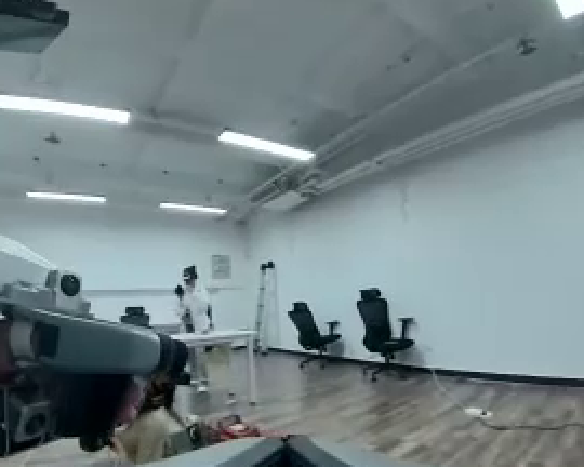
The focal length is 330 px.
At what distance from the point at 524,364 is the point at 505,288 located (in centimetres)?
79.7

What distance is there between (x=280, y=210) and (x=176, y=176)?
1.995 m

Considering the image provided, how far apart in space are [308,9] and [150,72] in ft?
5.872

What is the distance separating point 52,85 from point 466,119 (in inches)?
175.29

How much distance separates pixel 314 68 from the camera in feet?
11.976

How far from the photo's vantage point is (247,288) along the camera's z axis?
636.0 cm

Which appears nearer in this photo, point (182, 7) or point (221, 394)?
point (182, 7)

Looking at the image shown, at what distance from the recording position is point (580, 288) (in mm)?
2430

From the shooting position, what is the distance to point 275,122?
4545 mm

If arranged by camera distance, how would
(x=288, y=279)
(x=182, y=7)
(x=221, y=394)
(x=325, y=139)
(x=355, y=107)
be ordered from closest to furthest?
(x=182, y=7) → (x=221, y=394) → (x=355, y=107) → (x=325, y=139) → (x=288, y=279)

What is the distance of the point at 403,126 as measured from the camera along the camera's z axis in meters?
3.984

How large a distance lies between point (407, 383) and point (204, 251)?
4273mm

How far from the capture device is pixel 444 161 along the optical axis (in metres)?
3.744

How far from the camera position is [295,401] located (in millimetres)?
3019

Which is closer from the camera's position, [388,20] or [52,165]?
[388,20]

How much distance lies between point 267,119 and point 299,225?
198.3cm

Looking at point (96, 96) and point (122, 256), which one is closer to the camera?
point (96, 96)

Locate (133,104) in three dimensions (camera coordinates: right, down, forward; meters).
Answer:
(-1.943, -1.635, 3.812)

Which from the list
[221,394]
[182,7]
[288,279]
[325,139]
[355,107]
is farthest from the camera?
[288,279]

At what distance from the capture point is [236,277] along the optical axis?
6.306m

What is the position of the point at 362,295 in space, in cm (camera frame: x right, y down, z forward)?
(93.0, 80.0, 422.6)

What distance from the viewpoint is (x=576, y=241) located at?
2.526 metres

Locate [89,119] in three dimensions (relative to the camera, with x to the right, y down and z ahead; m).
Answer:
(-2.512, -1.490, 3.747)
